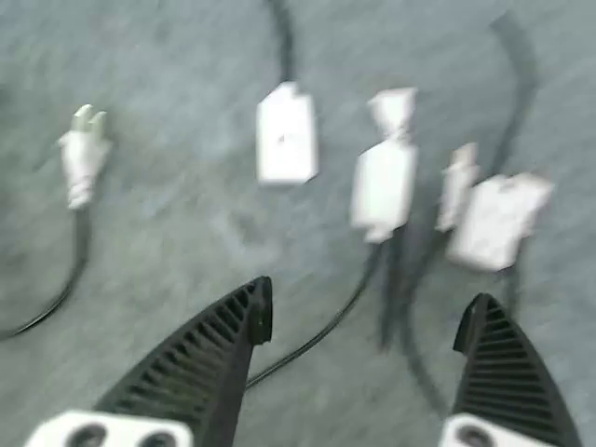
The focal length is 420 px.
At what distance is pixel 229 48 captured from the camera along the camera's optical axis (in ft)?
0.87

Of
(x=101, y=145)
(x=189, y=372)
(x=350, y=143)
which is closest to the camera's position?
(x=189, y=372)

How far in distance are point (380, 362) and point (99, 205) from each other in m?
0.19

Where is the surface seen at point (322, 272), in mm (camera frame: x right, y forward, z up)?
(10, 252, -29)

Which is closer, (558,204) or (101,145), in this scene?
(101,145)

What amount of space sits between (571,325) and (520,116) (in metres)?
0.14

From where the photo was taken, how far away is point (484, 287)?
264 mm

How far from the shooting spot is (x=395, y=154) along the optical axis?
24.1cm

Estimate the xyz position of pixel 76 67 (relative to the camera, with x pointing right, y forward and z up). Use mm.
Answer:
(-136, 249, 93)

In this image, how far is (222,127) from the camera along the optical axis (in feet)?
0.84

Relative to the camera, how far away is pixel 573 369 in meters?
0.27

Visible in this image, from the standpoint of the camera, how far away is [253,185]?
253 millimetres

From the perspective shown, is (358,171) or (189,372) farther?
(358,171)

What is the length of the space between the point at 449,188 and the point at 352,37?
0.12m

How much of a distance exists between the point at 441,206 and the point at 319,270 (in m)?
0.09

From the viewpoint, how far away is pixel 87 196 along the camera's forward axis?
9.27 inches

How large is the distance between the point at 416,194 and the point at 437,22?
12.2 centimetres

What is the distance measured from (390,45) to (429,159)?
0.267 ft

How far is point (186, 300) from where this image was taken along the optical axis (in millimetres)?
241

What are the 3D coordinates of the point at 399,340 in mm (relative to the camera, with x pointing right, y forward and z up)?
(56, 254, -70)

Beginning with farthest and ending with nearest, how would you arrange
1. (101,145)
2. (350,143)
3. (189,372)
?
(350,143), (101,145), (189,372)

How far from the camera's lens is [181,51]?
25.9 cm
